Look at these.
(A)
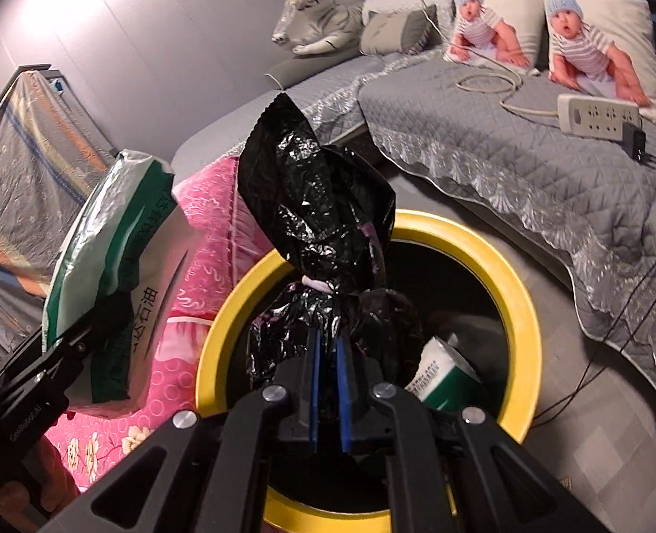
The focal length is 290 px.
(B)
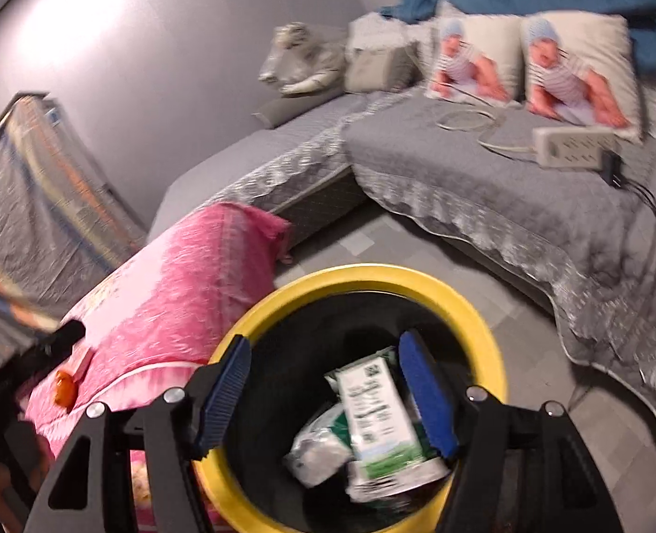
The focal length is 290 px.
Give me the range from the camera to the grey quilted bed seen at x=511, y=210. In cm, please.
Approx. 46.4 cm
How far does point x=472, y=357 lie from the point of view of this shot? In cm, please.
Approx. 18.5 cm
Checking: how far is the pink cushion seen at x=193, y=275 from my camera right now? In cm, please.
Approx. 39.1 cm
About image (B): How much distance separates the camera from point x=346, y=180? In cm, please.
Approx. 115.1 cm
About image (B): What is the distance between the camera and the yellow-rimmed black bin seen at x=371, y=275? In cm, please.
Approx. 27.9 cm
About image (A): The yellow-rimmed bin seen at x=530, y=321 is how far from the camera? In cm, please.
Approx. 14.4 cm
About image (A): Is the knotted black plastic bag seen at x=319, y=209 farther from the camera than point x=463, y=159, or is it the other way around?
Point x=463, y=159
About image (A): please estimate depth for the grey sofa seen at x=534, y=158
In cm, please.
Approx. 38.9 cm
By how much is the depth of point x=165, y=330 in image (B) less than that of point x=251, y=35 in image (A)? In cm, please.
106.0 cm
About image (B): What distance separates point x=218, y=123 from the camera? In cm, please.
Approx. 166.8 cm
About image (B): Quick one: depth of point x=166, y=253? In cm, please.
Approx. 45.4 cm
